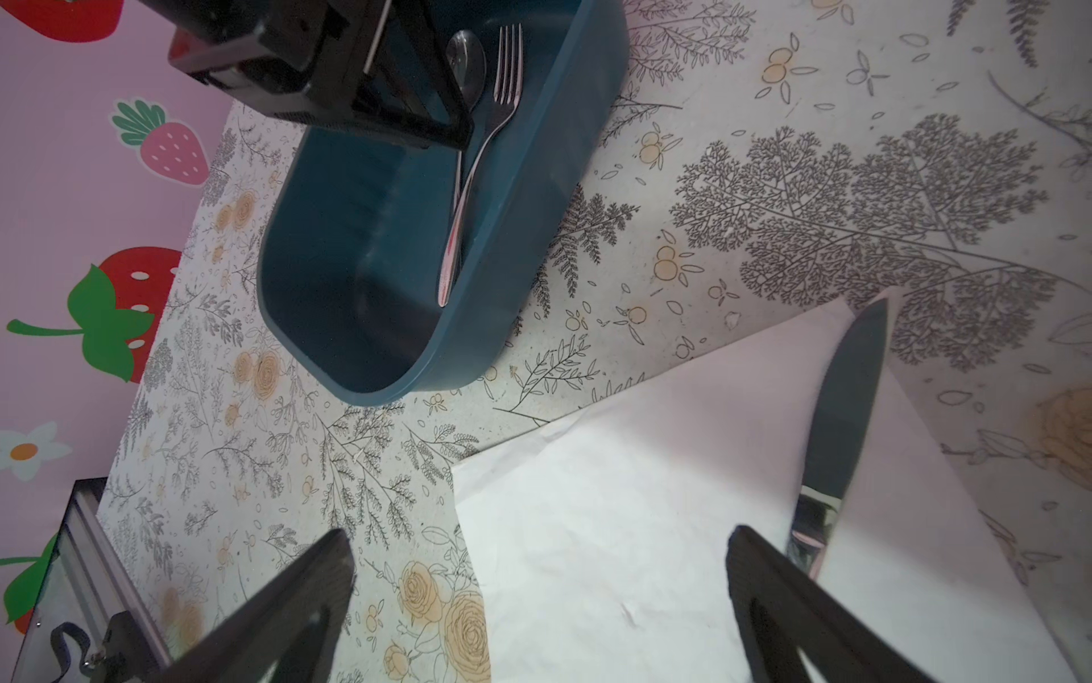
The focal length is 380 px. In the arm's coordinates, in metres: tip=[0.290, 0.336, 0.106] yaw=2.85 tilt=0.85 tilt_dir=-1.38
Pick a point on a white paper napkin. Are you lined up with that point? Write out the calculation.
White paper napkin: at (600, 508)
Going straight down, the gripper lands at: (630, 501)
Gap right in the picture ~ -0.014 m
Gap up in the picture ~ -0.003 m
Picture right, in the arm's axes = (cos(yaw), sin(yaw)) = (cos(2.85), sin(2.85)) = (-0.958, 0.287)
Picture up, in the arm's axes = (-sin(yaw), cos(yaw)) = (-0.287, -0.958)
Move = gap right * picture right + gap up * picture up = -0.014 * (-0.958, 0.287) + (-0.003) * (-0.287, -0.958) = (0.014, -0.001) m
Target = tip + move = (0.290, 0.336) + (0.014, -0.001) = (0.304, 0.335) m
Distance to move = sqrt(0.014**2 + (-0.001)**2) = 0.014 m
Lined up (within 0.02 m)? 0.014 < 0.02, so yes
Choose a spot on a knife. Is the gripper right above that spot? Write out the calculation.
Knife: at (847, 392)
Going straight down, the gripper lands at: (630, 501)
Gap right in the picture ~ 0.085 m
Gap up in the picture ~ 0.040 m
Picture right, in the arm's axes = (cos(yaw), sin(yaw)) = (cos(2.85), sin(2.85)) = (-0.958, 0.287)
Picture up, in the arm's axes = (-sin(yaw), cos(yaw)) = (-0.287, -0.958)
Move = gap right * picture right + gap up * picture up = 0.085 * (-0.958, 0.287) + 0.040 * (-0.287, -0.958) = (-0.093, -0.014) m
Target = tip + move = (0.290, 0.336) + (-0.093, -0.014) = (0.197, 0.322) m
Distance to move = sqrt((-0.093)**2 + (-0.014)**2) = 0.094 m
Lined up (within 0.02 m)? 0.094 >= 0.02, so no
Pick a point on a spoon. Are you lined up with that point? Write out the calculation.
Spoon: at (464, 46)
Going straight down, the gripper lands at: (630, 501)
Gap right in the picture ~ -0.084 m
Gap up in the picture ~ 0.258 m
Picture right, in the arm's axes = (cos(yaw), sin(yaw)) = (cos(2.85), sin(2.85)) = (-0.958, 0.287)
Picture up, in the arm's axes = (-sin(yaw), cos(yaw)) = (-0.287, -0.958)
Move = gap right * picture right + gap up * picture up = -0.084 * (-0.958, 0.287) + 0.258 * (-0.287, -0.958) = (0.006, -0.271) m
Target = tip + move = (0.290, 0.336) + (0.006, -0.271) = (0.296, 0.065) m
Distance to move = sqrt(0.006**2 + (-0.271)**2) = 0.271 m
Lined up (within 0.02 m)? 0.271 >= 0.02, so no
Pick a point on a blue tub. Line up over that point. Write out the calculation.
Blue tub: at (358, 223)
Going straight down, the gripper lands at: (630, 501)
Gap right in the picture ~ -0.173 m
Gap up in the picture ~ 0.163 m
Picture right, in the arm's axes = (cos(yaw), sin(yaw)) = (cos(2.85), sin(2.85)) = (-0.958, 0.287)
Picture up, in the arm's axes = (-sin(yaw), cos(yaw)) = (-0.287, -0.958)
Move = gap right * picture right + gap up * picture up = -0.173 * (-0.958, 0.287) + 0.163 * (-0.287, -0.958) = (0.119, -0.206) m
Target = tip + move = (0.290, 0.336) + (0.119, -0.206) = (0.409, 0.130) m
Distance to move = sqrt(0.119**2 + (-0.206)**2) = 0.238 m
Lined up already (within 0.02 m)? 0.238 >= 0.02, so no
